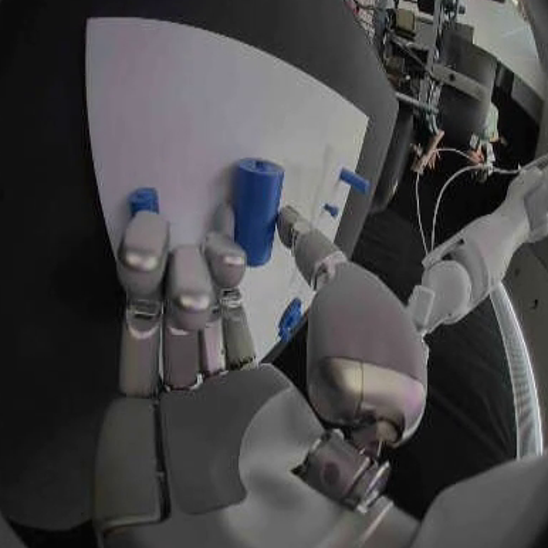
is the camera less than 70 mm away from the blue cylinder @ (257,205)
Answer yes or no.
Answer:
no
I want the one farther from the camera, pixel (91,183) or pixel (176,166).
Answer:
pixel (176,166)
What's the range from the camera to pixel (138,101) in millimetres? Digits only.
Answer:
58
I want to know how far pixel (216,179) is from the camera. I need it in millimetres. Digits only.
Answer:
116
